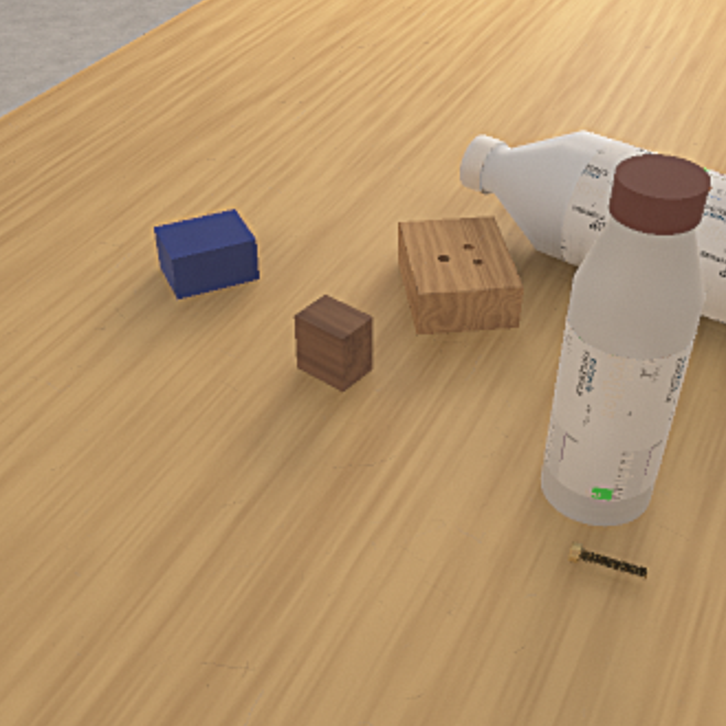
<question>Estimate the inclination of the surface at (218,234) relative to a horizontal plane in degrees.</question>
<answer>0</answer>
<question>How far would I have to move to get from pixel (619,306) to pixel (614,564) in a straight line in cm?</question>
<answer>10.2</answer>
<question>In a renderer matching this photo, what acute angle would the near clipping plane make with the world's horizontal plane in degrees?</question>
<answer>51</answer>
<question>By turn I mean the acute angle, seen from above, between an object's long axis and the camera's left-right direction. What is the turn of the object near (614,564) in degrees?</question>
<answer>22</answer>
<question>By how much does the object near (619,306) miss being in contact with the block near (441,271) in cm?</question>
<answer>8.9</answer>
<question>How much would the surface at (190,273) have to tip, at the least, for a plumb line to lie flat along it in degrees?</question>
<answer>0</answer>
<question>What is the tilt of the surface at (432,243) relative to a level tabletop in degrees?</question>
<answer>0</answer>
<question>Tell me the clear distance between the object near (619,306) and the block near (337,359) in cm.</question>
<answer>9.7</answer>
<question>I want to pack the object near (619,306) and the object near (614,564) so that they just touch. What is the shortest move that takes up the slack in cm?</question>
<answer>1.6</answer>
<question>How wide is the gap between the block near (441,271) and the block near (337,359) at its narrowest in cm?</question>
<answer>3.5</answer>
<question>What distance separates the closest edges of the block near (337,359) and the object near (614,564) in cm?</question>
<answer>13.1</answer>
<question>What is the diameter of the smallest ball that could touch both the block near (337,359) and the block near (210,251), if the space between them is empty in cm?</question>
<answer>6.9</answer>
